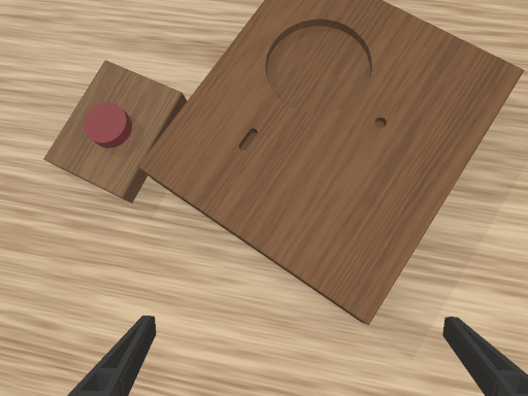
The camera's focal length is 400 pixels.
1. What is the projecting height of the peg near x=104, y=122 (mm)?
about 7 mm
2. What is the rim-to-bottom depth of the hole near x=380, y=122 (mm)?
about 4 mm
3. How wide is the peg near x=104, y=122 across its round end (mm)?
about 22 mm
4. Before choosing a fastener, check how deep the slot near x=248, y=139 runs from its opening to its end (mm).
about 5 mm
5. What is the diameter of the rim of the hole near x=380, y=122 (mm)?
about 5 mm
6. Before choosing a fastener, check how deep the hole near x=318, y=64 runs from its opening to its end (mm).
about 5 mm
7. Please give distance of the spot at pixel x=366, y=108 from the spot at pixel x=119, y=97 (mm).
about 128 mm
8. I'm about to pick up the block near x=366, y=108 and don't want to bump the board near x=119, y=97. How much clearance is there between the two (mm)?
about 4 mm
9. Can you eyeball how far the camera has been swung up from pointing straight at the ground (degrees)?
about 15 degrees
